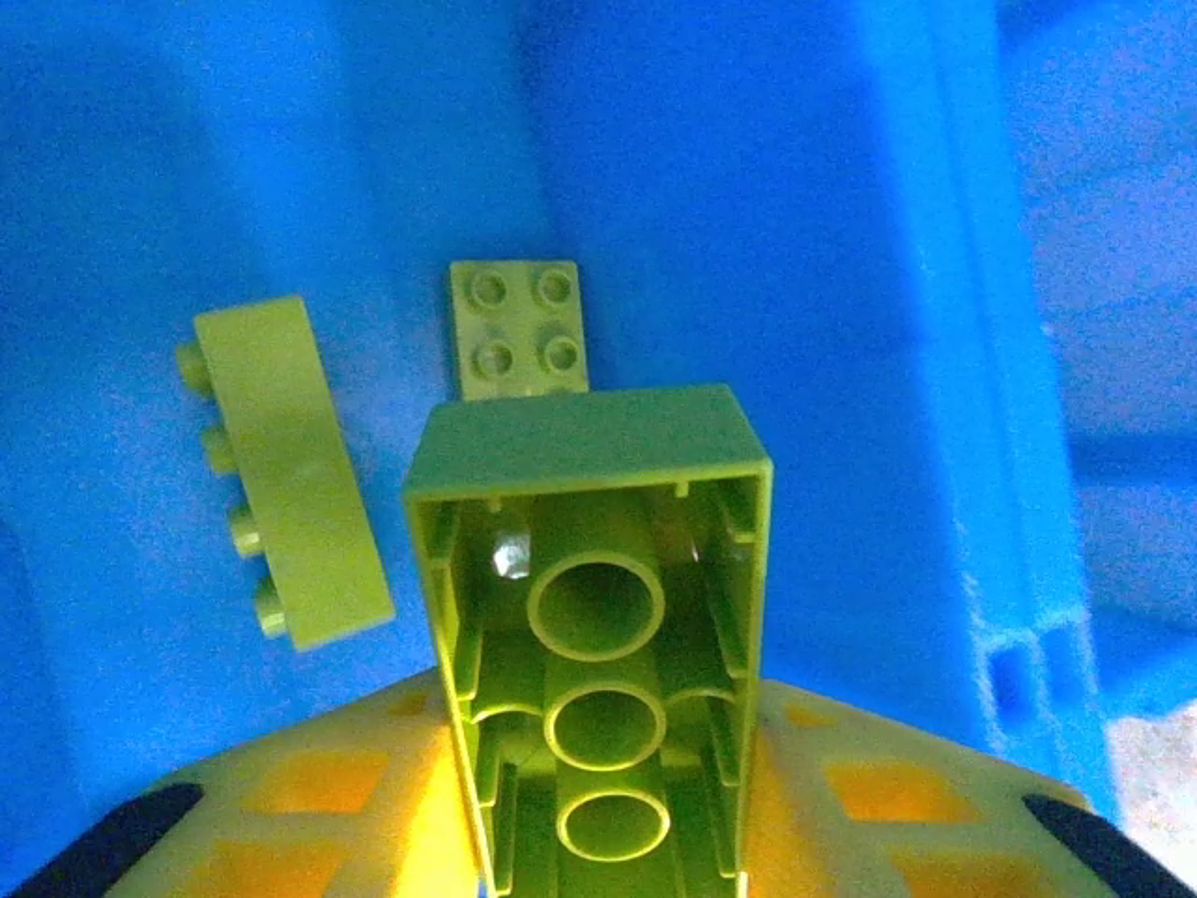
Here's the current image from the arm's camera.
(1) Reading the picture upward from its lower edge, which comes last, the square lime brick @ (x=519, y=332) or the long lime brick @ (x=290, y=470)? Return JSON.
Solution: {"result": "the square lime brick"}
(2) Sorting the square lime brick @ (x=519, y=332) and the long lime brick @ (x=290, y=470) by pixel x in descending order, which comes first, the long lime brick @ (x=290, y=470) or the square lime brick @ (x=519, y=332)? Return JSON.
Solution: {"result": "the square lime brick"}
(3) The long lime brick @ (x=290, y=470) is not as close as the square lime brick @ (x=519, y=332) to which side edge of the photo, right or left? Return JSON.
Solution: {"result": "right"}
